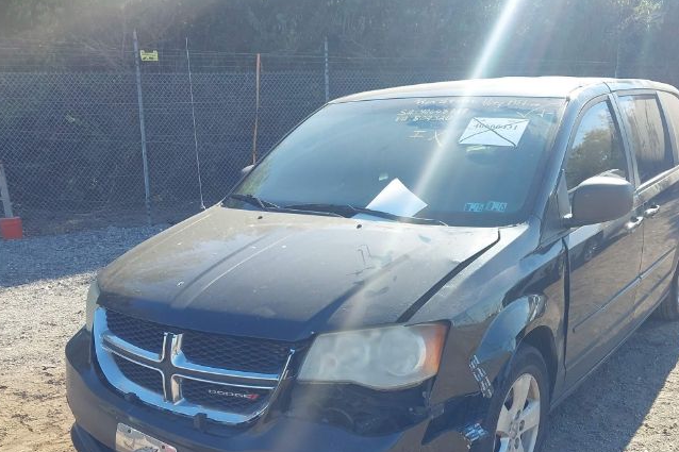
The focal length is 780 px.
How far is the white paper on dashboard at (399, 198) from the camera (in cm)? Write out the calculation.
Endpoints: (398, 178), (369, 210)
True size ≈ 20.9 cm
Size in pixels = √((398 - 369)² + (210 - 178)²) = 43 px
Distance = focal length · true size / size in pixels = 780 · 20.9 / 43 = 379.1 cm
